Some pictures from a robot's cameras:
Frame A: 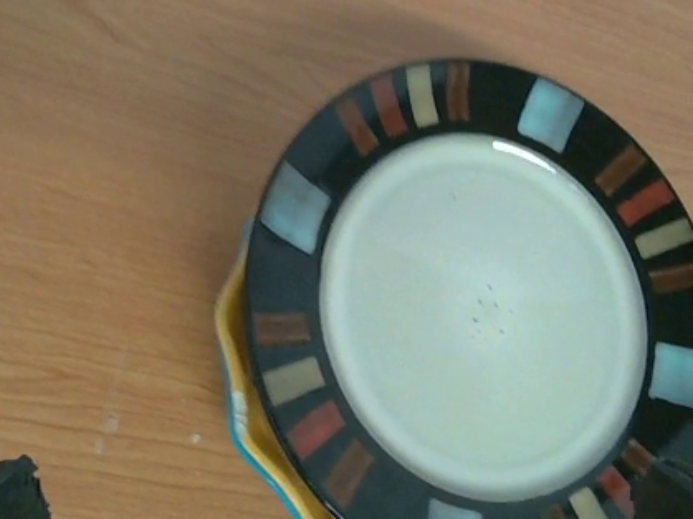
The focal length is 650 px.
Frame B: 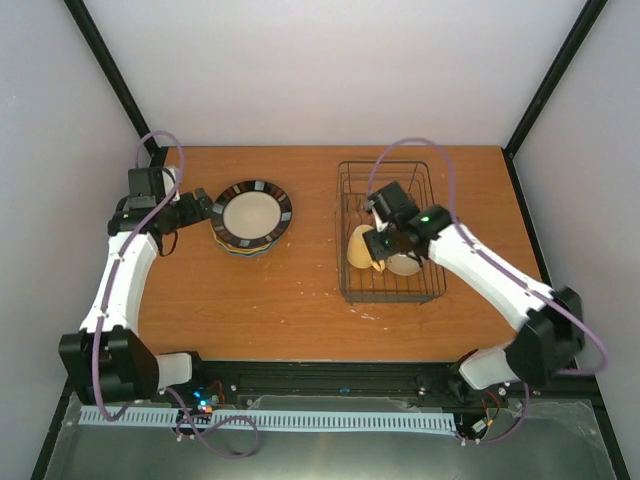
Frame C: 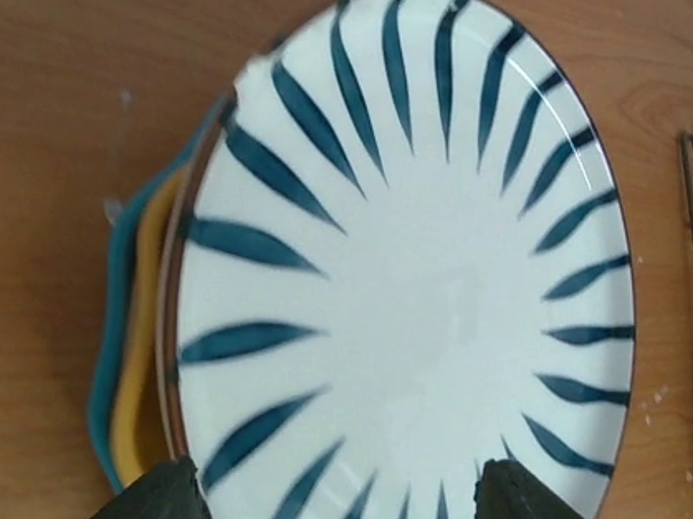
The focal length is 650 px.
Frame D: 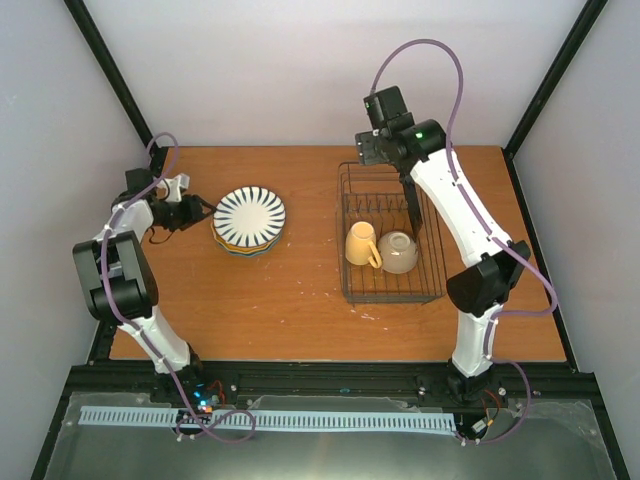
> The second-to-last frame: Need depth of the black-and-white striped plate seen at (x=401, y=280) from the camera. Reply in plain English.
194 mm or so.
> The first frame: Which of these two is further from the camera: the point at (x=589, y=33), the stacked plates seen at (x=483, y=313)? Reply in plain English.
My answer is the point at (x=589, y=33).
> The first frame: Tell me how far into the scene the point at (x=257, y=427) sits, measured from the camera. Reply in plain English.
244 mm.
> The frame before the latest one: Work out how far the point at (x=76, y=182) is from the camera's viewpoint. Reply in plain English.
It's roughly 178 mm from the lens.
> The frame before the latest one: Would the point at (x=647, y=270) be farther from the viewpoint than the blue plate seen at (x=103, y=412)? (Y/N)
Y
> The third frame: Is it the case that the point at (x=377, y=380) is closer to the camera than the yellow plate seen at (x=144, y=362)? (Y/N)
N
